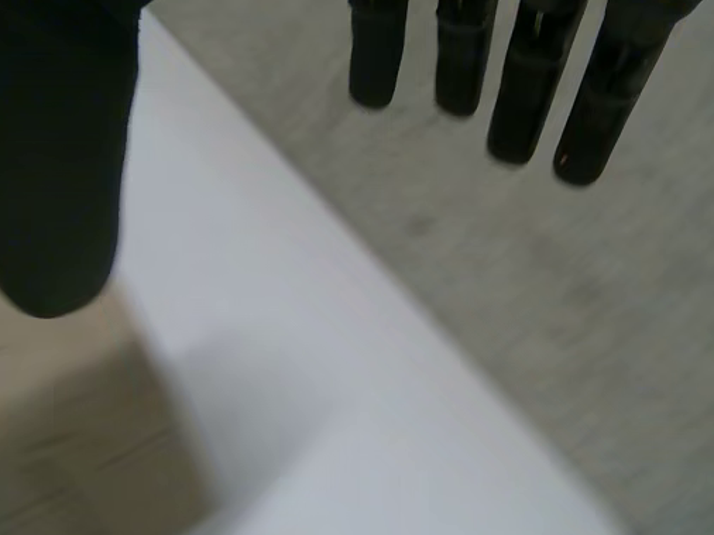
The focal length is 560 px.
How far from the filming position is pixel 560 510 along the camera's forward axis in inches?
22.33

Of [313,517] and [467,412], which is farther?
[467,412]

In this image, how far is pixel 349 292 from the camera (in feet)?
1.872

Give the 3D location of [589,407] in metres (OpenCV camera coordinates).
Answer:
(0.270, 0.162, 0.638)

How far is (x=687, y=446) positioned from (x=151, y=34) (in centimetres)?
79.4

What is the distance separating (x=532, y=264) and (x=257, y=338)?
0.361 m

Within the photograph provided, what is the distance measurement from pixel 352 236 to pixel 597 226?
28.4 cm

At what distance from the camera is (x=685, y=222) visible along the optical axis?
57.0 cm

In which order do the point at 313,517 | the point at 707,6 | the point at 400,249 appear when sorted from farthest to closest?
1. the point at 400,249
2. the point at 707,6
3. the point at 313,517

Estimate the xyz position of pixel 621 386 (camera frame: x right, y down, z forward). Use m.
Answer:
(0.300, 0.134, 0.622)

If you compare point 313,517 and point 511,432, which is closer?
point 313,517

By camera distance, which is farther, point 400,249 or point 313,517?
point 400,249

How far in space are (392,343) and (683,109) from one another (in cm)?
37.7

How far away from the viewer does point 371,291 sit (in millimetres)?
620

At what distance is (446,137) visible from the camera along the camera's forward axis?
641 millimetres

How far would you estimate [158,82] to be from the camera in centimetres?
60.7

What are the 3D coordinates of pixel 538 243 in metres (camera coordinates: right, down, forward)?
(0.205, -0.027, 0.626)

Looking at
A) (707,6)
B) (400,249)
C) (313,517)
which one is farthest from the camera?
(400,249)

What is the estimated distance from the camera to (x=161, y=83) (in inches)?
23.91

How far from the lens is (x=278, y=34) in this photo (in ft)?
2.260

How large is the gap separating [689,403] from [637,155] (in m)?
0.276

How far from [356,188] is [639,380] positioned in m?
0.396

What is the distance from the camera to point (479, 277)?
2.152ft
